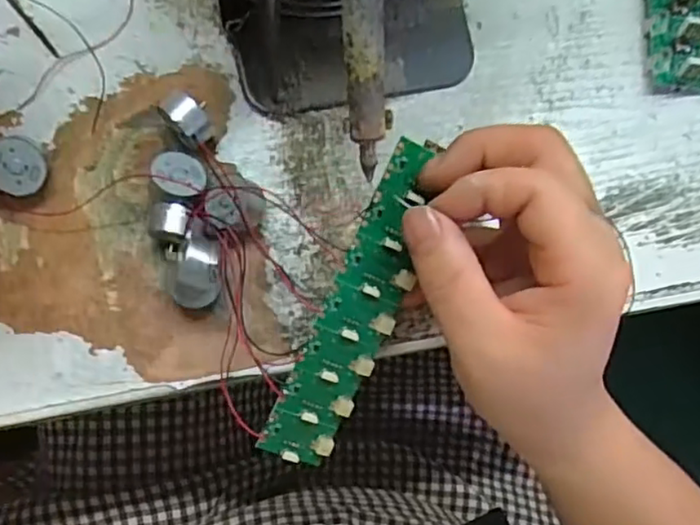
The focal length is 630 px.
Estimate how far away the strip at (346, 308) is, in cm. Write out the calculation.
Opposite edges: (433, 148), (286, 461)
Physical size ≈ 13.9 cm
Size in the image = √((433 − 286)² + (461 − 148)²) = 346 px
Distance from the camera = focal length × physical size ÷ size in the image = 630 × 13.9 ÷ 346 = 25.3 cm
